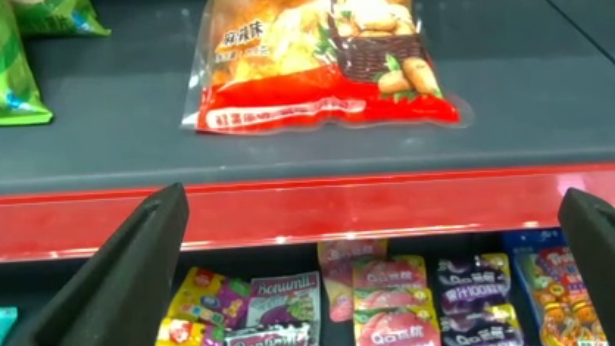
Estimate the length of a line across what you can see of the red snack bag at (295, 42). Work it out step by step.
Real size ≈ 15.2 cm
Edges: (199, 42), (421, 42)
Apparent size = 421 - 199 = 222 px
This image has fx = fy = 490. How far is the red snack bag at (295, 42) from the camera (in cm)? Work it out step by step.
Depth = focal length × real size / apparent size = 490 × 15.2 / 222 = 33.5 cm
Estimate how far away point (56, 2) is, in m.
0.417
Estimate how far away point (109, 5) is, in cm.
49.5
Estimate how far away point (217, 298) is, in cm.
71.9
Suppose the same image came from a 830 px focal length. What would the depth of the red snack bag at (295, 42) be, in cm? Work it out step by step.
Depth = focal length × real size / apparent size = 830 × 15.2 / 222 = 56.8 cm
